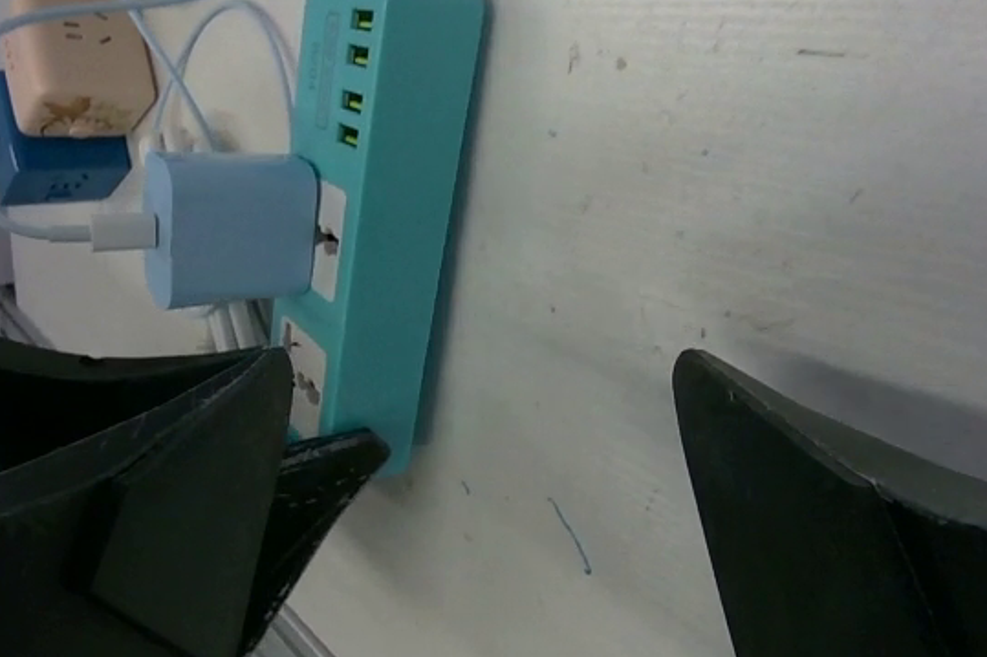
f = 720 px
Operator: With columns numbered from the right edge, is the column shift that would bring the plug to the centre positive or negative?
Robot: Negative
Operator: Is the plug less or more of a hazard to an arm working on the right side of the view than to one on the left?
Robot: Less
